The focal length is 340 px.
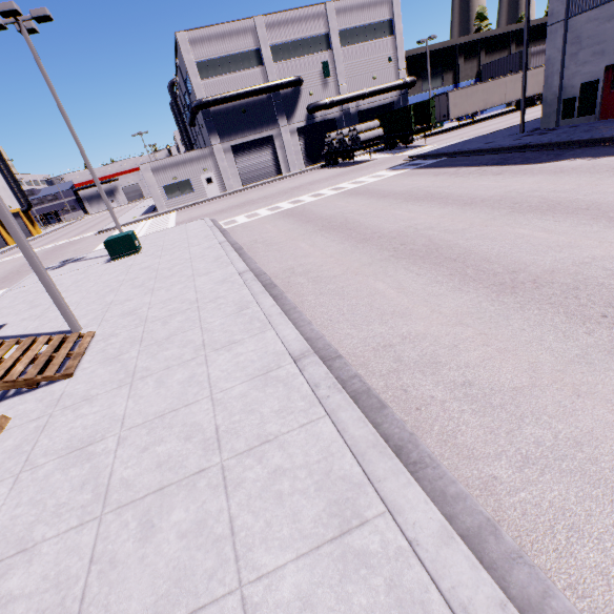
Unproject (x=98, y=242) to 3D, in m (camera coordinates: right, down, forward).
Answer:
(-17.39, -5.36, 27.63)

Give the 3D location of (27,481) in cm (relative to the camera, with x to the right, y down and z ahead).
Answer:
(-338, 211, 391)

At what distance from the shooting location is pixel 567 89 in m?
18.9

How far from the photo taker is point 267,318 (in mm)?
6360

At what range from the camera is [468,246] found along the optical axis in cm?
792

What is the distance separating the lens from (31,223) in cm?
6105

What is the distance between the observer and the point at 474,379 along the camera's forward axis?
4.13m

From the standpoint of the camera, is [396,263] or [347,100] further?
[347,100]

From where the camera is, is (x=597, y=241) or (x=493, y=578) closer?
(x=493, y=578)

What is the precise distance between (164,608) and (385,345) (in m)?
3.94

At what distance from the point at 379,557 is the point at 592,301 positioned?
482 centimetres

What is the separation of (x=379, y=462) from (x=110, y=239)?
16.7 m

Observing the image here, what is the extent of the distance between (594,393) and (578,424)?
513 millimetres

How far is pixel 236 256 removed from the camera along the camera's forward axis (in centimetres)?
1116

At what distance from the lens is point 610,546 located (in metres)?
2.39

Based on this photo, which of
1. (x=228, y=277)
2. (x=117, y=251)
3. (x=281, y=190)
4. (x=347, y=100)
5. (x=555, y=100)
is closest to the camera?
(x=228, y=277)

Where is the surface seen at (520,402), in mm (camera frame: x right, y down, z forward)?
(2304, 1031, 3675)

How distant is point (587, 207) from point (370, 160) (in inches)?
1063

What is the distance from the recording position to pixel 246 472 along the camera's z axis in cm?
332

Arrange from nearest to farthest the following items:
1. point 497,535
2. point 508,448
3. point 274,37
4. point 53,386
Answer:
point 497,535 → point 508,448 → point 53,386 → point 274,37

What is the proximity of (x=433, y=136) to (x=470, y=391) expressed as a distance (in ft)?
143

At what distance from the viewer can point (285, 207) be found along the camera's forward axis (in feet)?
64.6
